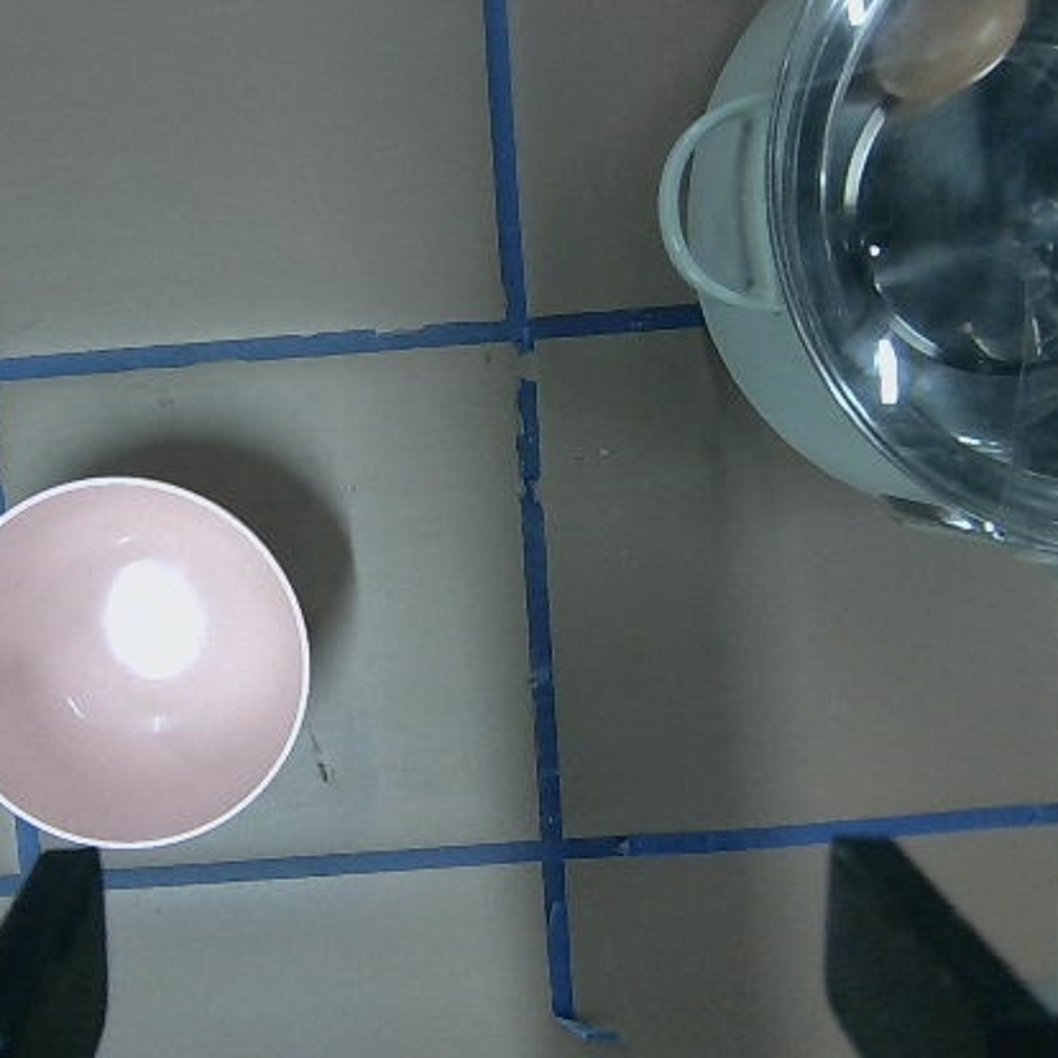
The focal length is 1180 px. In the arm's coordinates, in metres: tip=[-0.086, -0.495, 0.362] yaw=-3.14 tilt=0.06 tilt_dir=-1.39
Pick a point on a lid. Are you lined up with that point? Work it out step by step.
Lid: at (974, 149)
Where the gripper would land: (408, 530)
Gap right in the image ≈ 0.224 m
Gap up in the image ≈ 0.154 m
Image right, in the arm's axes = (cos(yaw), sin(yaw)) = (cos(-3.14), sin(-3.14)) = (-1.000, -0.002)
Image up, in the arm's axes = (-sin(yaw), cos(yaw)) = (0.002, -1.000)
Move = gap right × image right + gap up × image up = 0.224 × (-1.000, -0.002) + 0.154 × (0.002, -1.000) = (-0.224, -0.154) m
New position = tip + move = (-0.086, -0.495) + (-0.224, -0.154) = (-0.310, -0.649) m
Length of the move = √((-0.224)² + (-0.154)²) = 0.272 m
Lined up (within 0.02 m)? 0.272 ≥ 0.02, so no
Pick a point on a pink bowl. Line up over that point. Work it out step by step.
Pink bowl: at (121, 635)
Where the gripper would land: (408, 530)
Gap right in the image ≈ -0.129 m
Gap up in the image ≈ -0.044 m
Image right, in the arm's axes = (cos(yaw), sin(yaw)) = (cos(-3.14), sin(-3.14)) = (-1.000, -0.002)
Image up, in the arm's axes = (-sin(yaw), cos(yaw)) = (0.002, -1.000)
Move = gap right × image right + gap up × image up = -0.129 × (-1.000, -0.002) + (-0.044) × (0.002, -1.000) = (0.129, 0.044) m
New position = tip + move = (-0.086, -0.495) + (0.129, 0.044) = (0.043, -0.451) m
Length of the move = √(0.129² + 0.044²) = 0.136 m
Already lined up (within 0.02 m)? 0.136 ≥ 0.02, so no
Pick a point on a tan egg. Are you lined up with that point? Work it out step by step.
Tan egg: at (951, 29)
Where the gripper would land: (408, 530)
Gap right in the image ≈ 0.198 m
Gap up in the image ≈ 0.190 m
Image right, in the arm's axes = (cos(yaw), sin(yaw)) = (cos(-3.14), sin(-3.14)) = (-1.000, -0.002)
Image up, in the arm's axes = (-sin(yaw), cos(yaw)) = (0.002, -1.000)
Move = gap right × image right + gap up × image up = 0.198 × (-1.000, -0.002) + 0.190 × (0.002, -1.000) = (-0.198, -0.190) m
New position = tip + move = (-0.086, -0.495) + (-0.198, -0.190) = (-0.284, -0.685) m
Length of the move = √((-0.198)² + (-0.190)²) = 0.274 m
Lined up (within 0.02 m)? 0.274 ≥ 0.02, so no
